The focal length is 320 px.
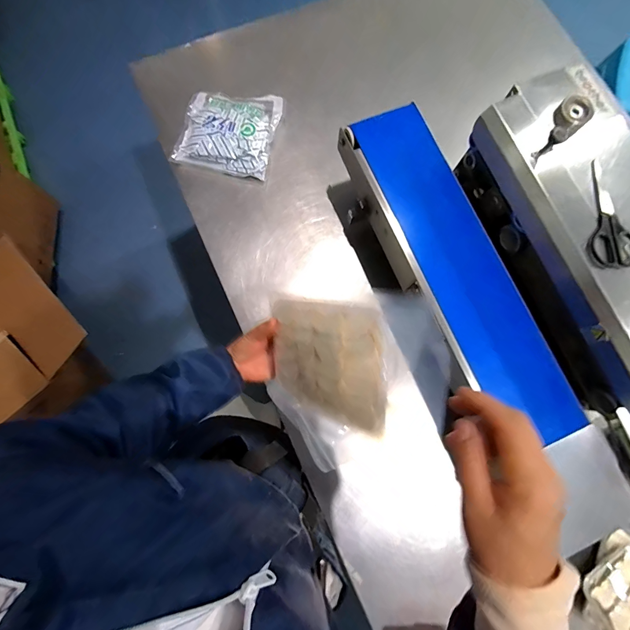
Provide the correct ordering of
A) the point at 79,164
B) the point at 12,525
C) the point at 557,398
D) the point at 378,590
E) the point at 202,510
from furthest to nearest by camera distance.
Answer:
the point at 79,164
the point at 378,590
the point at 557,398
the point at 202,510
the point at 12,525

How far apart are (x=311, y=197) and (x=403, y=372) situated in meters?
0.433

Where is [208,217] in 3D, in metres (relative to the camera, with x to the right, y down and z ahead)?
(-0.230, -0.208, 0.687)

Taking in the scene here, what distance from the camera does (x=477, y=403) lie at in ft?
0.797

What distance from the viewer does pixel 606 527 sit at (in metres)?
0.475

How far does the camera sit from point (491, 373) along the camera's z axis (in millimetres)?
544

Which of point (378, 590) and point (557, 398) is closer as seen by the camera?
point (557, 398)

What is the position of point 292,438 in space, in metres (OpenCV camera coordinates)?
(-0.043, 0.240, 0.626)

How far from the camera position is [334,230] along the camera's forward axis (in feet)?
2.346

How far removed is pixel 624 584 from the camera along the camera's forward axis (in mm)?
531

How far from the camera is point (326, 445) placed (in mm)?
612

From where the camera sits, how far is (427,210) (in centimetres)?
58.1

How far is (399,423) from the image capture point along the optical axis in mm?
631

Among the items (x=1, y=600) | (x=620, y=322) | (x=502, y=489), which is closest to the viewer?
(x=1, y=600)

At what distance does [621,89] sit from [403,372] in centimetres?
134.9

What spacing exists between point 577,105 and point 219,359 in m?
0.628

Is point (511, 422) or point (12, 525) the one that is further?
point (511, 422)

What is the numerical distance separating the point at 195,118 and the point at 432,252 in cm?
58.6

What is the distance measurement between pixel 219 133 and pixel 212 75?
0.720 feet

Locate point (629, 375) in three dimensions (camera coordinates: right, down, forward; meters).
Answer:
(0.421, 0.081, 0.432)

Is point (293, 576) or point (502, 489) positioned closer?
point (502, 489)

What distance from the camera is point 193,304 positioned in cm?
133.9

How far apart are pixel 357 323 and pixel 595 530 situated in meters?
0.505
